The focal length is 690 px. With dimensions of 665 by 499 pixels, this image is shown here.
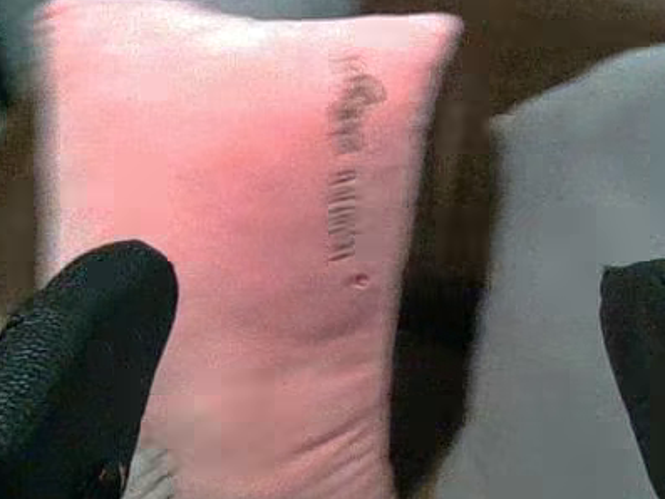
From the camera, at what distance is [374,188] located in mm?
439

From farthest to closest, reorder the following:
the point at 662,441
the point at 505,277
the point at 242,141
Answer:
the point at 505,277 → the point at 242,141 → the point at 662,441

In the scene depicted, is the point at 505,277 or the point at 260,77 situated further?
the point at 505,277

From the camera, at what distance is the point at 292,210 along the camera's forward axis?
1.416ft

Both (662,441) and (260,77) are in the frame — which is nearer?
(662,441)

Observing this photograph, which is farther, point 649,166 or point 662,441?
point 649,166

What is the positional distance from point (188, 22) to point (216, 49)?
3.2cm

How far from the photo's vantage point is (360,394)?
1.571ft

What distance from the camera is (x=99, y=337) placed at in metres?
0.073

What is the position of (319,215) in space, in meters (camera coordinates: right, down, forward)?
(-0.008, -0.022, 0.433)

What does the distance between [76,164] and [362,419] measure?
0.865 ft

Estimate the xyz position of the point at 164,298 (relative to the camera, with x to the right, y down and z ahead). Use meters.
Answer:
(-0.023, 0.007, 0.094)

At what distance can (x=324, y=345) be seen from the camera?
0.456 m

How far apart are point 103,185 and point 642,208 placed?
0.349 meters

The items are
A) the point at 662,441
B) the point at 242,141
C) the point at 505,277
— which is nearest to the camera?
the point at 662,441

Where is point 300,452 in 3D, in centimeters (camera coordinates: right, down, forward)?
(-2.1, 13.9, 46.8)

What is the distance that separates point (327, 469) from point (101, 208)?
235 millimetres

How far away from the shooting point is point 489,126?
623 mm

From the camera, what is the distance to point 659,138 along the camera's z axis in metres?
0.435

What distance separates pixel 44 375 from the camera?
65 mm

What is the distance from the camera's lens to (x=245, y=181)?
0.430 meters

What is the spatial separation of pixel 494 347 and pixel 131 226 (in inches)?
10.38

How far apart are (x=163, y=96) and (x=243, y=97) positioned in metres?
0.053
